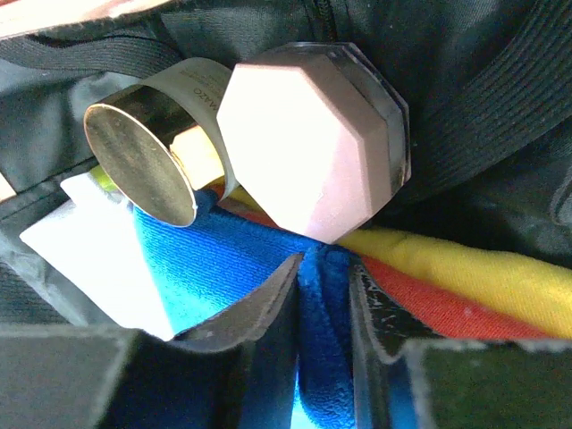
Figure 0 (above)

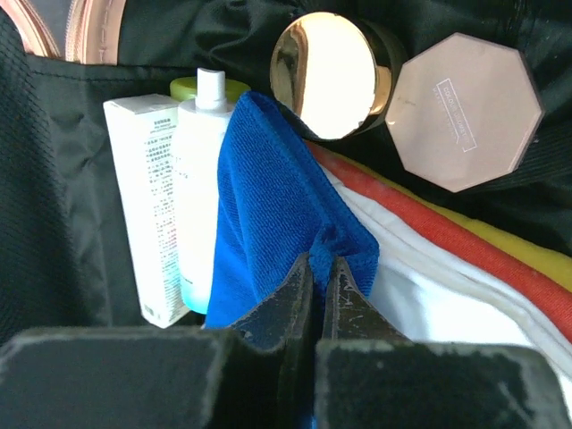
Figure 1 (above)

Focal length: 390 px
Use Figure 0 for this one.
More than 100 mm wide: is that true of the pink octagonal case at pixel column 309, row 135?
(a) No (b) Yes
a
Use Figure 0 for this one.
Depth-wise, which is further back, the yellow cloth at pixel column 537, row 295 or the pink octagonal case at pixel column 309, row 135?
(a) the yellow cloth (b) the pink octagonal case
a
